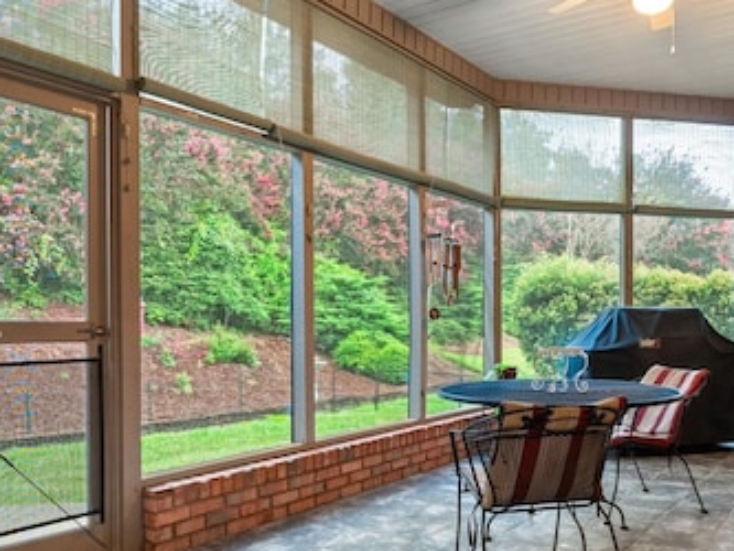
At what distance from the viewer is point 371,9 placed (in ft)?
15.2

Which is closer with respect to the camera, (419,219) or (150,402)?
(150,402)

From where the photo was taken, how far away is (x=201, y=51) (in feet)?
11.6

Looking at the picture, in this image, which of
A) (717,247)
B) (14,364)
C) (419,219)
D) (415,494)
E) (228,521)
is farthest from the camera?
(717,247)

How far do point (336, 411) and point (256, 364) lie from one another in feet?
2.21

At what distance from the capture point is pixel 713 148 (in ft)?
20.4

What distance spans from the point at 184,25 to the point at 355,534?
2555 mm

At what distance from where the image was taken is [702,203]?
20.1ft

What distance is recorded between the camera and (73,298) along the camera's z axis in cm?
309

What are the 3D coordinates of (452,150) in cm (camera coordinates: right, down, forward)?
(68, -94, 535)

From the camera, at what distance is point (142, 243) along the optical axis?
333cm

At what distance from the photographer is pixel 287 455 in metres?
3.87

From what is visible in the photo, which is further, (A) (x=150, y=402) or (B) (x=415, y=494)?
(B) (x=415, y=494)

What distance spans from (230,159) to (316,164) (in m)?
0.62

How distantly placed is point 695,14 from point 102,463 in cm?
442

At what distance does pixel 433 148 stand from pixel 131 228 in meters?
2.55

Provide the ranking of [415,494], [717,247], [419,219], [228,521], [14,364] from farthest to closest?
[717,247] > [419,219] > [415,494] > [228,521] > [14,364]

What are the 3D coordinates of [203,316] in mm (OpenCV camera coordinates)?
(-803, 218, 3634)

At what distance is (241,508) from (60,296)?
1314 millimetres

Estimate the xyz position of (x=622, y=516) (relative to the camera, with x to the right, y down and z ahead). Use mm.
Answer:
(1277, 1206, 3229)

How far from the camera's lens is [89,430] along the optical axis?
3.10m

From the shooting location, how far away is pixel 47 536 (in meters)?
2.94

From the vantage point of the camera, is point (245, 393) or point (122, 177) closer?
point (122, 177)
